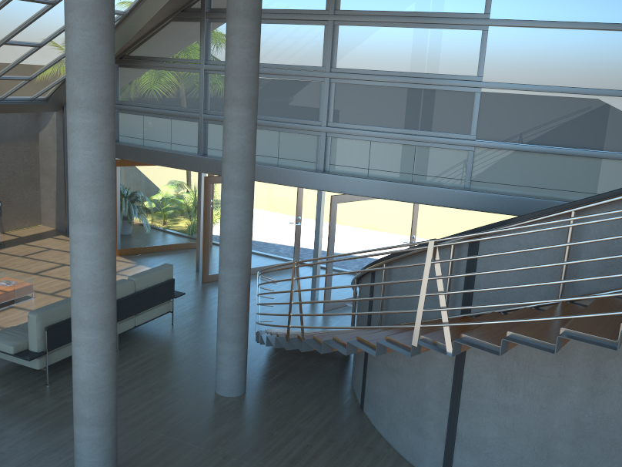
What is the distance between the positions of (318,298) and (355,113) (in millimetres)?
3299

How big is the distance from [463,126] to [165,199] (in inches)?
262

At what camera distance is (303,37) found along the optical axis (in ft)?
37.1

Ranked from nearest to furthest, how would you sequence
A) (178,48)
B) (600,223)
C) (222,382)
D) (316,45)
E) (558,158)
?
(600,223) < (222,382) < (558,158) < (316,45) < (178,48)

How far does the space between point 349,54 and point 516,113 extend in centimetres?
279

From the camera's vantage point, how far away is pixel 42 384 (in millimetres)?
8298

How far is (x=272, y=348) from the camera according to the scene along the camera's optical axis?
9.78 metres

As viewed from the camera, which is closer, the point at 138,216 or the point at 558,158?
the point at 558,158

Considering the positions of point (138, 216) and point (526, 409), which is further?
point (138, 216)

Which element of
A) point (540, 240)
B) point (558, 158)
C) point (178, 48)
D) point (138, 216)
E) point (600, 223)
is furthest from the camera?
point (138, 216)

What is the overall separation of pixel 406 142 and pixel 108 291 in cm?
629

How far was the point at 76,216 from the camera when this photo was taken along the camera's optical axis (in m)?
5.64

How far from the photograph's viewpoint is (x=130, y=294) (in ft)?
31.0

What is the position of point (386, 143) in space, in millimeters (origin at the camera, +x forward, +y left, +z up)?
(11028, -1212, 1447)

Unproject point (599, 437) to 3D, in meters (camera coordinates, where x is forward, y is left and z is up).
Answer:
(5.47, -2.32, -1.64)

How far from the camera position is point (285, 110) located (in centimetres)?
1170

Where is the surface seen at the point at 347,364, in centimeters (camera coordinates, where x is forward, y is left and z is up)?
(942, -51, -180)

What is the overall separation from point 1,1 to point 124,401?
584cm

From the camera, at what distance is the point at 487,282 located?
6.00 metres

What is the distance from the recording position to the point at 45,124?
1549cm

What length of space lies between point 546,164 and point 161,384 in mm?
6353

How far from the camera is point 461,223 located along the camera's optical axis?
1933cm

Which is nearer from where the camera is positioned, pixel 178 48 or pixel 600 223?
pixel 600 223
